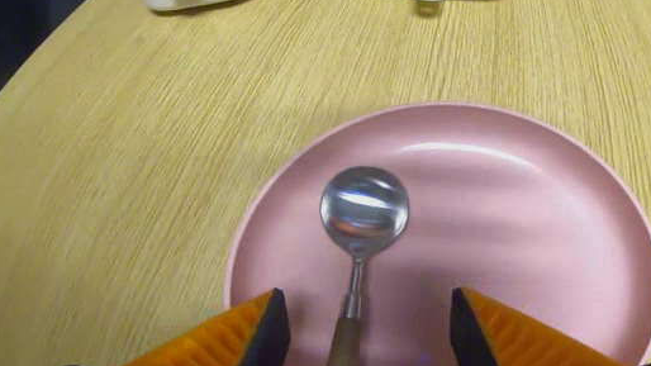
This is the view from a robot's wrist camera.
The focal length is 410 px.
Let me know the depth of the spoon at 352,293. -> 169 millimeters.
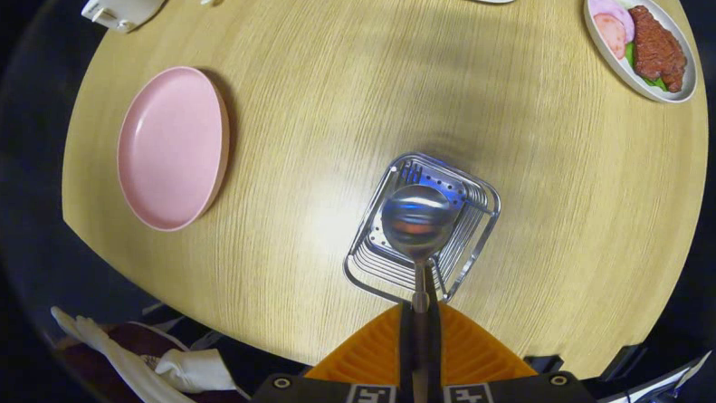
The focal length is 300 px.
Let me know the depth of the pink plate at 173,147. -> 306 millimeters.
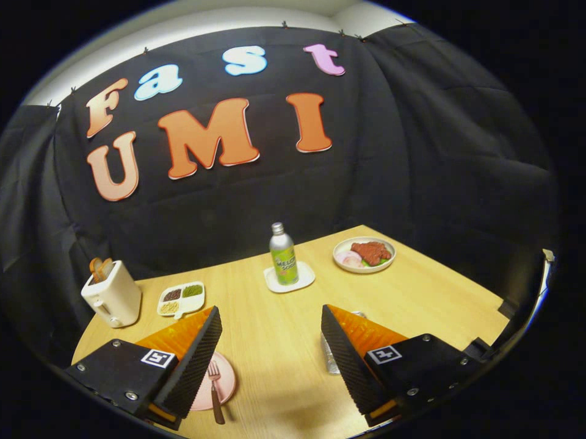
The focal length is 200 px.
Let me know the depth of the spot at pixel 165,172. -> 631 millimeters.
